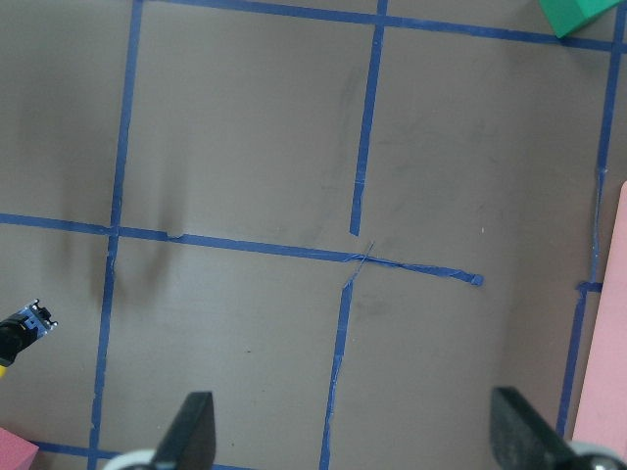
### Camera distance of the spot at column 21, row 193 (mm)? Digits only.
460

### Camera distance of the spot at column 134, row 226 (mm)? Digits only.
460

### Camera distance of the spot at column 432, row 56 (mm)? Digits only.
445

